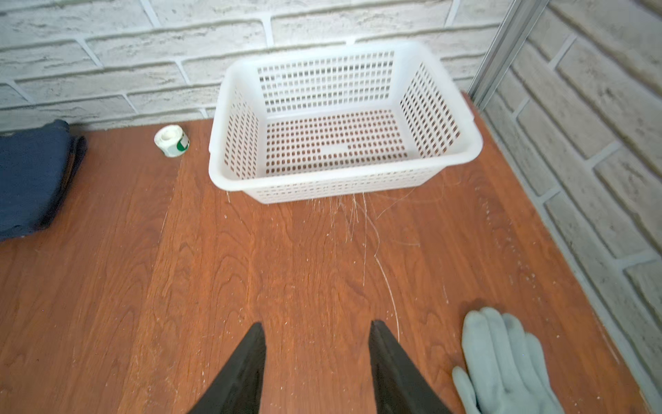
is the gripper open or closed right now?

open

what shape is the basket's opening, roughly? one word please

rectangular

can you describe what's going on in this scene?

a white plastic basket sits on a brown wood-look surface against a white brick-patterned wall, with the dark gripper fingers at the bottom of the view. there's a pale grey glove at the lower right, and a small white and green roll and some dark blue fabric over on the left. a few thin, pale strands are lying in front of the basket.

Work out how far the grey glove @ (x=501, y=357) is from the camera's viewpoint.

25.6 cm

